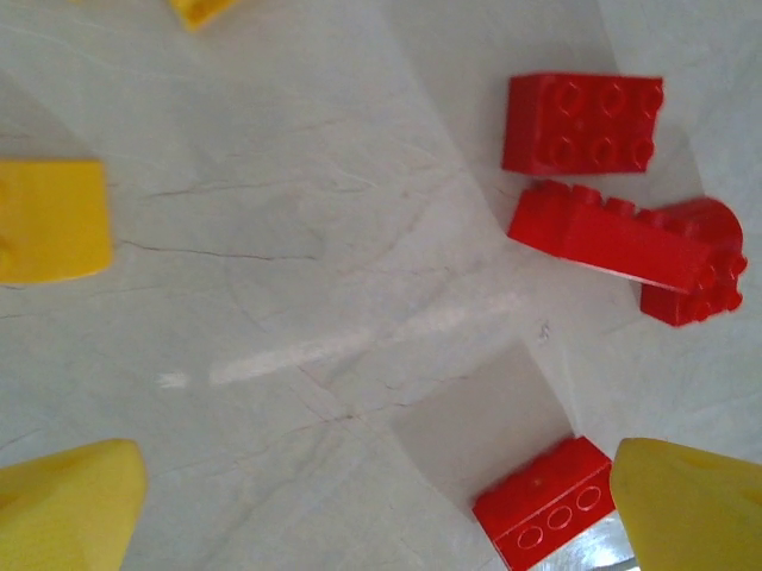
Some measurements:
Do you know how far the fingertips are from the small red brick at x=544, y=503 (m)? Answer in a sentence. The gap from the gripper tips to the small red brick at x=544, y=503 is around 0.143m.
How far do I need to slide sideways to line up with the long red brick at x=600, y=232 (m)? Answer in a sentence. Lining my fingers up with the long red brick at x=600, y=232 takes a sideways move of 0.074m right.
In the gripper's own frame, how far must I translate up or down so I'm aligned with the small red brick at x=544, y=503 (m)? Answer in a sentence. The gripper's vertical error to the small red brick at x=544, y=503, expressed in its own frame, is 0.100m down.
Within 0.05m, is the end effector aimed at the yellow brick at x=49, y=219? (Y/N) N.
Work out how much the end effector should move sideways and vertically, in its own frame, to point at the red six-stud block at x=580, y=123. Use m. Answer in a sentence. Aligning the claw with the red six-stud block at x=580, y=123 in the gripper frame takes 0.066m right and 0.054m up.
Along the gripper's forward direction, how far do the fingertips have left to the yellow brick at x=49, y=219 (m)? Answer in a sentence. For the fingertips to be even with the yellow brick at x=49, y=219, the arm must advance 0.049m.
